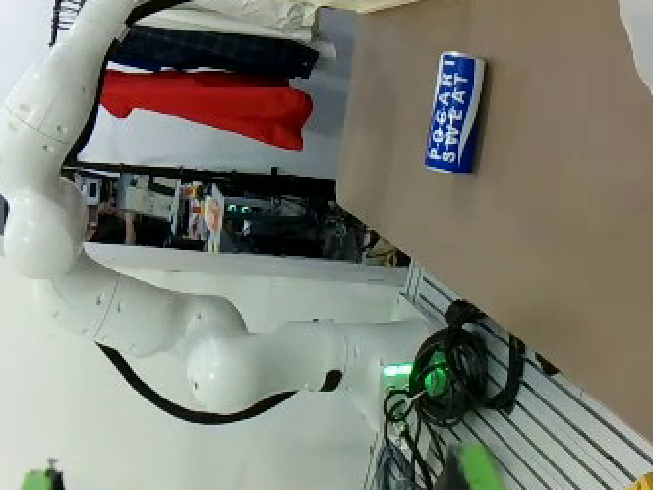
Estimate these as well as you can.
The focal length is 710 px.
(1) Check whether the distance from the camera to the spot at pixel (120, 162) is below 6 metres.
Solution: Yes.
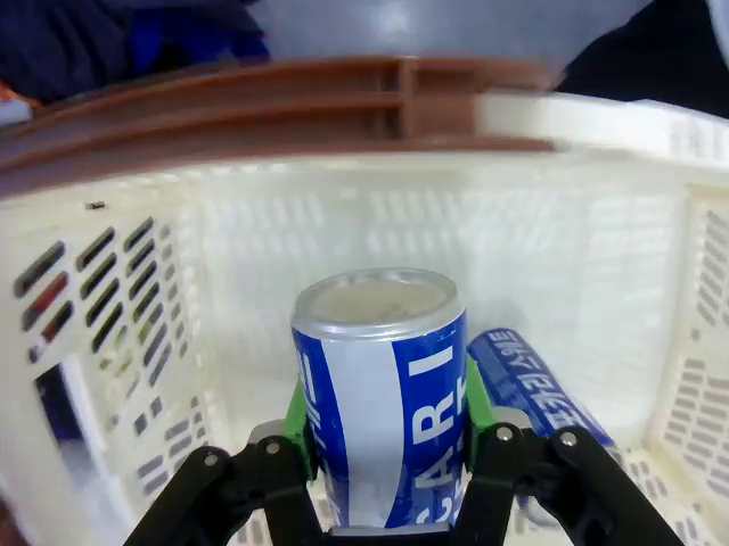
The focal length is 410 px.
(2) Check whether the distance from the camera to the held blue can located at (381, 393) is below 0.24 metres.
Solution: Yes.
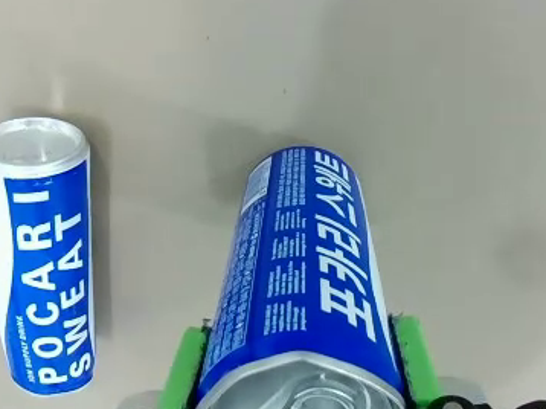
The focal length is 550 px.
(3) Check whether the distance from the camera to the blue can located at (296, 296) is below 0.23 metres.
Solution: Yes.
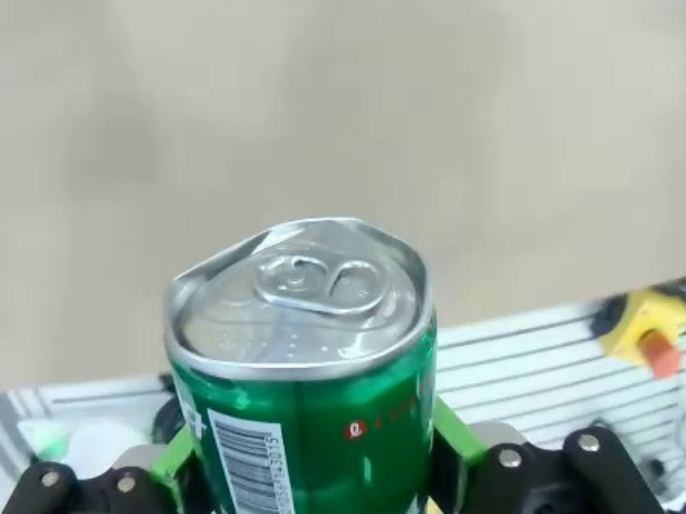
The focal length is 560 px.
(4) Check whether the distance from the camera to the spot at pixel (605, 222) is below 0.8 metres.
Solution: Yes.
